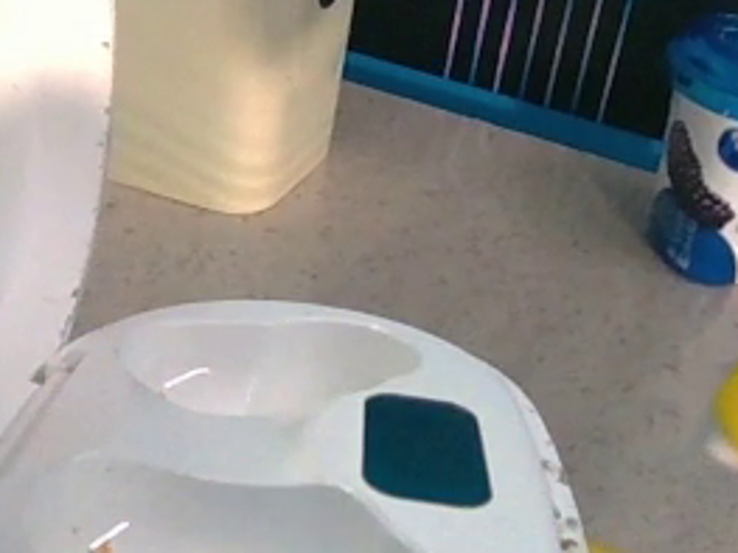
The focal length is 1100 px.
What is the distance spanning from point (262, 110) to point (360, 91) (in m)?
0.202

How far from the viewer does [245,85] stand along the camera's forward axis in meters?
0.505

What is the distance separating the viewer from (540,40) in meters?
0.735

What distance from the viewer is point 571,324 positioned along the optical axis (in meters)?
0.498

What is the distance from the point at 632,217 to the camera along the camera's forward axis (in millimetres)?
600

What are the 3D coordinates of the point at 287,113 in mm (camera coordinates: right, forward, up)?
(-40, 531, 80)

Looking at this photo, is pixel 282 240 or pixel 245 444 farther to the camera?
pixel 282 240

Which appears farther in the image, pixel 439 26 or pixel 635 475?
pixel 439 26

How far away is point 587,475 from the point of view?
409 millimetres

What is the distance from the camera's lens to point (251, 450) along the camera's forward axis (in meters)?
0.068

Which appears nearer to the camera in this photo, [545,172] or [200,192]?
[200,192]

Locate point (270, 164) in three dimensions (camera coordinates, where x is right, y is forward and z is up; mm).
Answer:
(-49, 537, 56)

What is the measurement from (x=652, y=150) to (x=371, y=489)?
67.8 centimetres

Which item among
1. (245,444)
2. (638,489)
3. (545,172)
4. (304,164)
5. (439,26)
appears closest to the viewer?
(245,444)

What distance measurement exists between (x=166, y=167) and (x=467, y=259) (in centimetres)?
15.4

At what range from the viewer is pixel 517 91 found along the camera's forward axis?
757 millimetres

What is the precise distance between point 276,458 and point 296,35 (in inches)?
18.12

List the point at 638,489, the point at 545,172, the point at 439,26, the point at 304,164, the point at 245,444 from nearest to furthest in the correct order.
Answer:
1. the point at 245,444
2. the point at 638,489
3. the point at 304,164
4. the point at 545,172
5. the point at 439,26

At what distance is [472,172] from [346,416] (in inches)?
21.85

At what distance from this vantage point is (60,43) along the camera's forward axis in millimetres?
87

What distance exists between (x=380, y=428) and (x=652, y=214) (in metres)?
0.518

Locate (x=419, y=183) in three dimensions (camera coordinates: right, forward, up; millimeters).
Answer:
(27, 603, 51)

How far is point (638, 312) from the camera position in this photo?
516 millimetres
